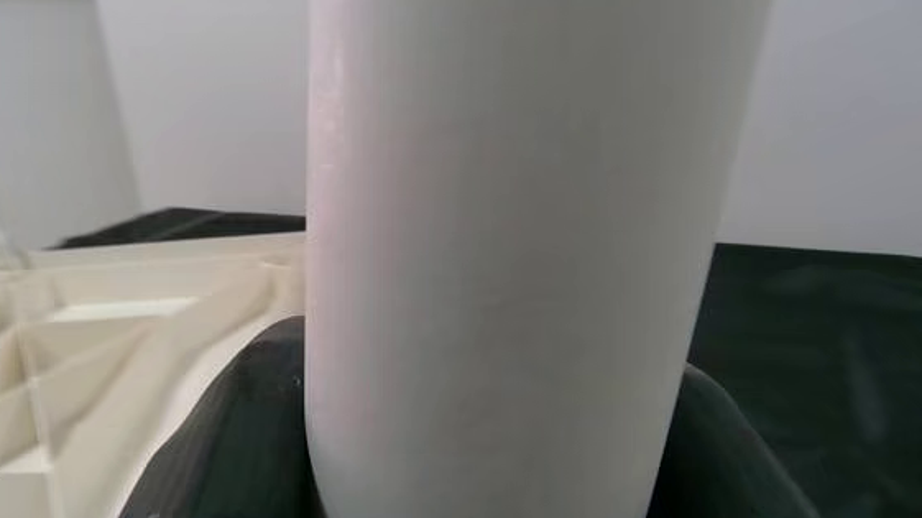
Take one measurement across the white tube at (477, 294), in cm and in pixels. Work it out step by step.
Real span ≈ 3.5 cm
Opposite edges: (308, 291), (698, 298)
Span in the image = √((698 - 308)² + (298 - 291)²) = 390 px
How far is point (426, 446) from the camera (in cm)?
5.6
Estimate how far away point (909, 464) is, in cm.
31.9
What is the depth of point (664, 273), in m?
0.056
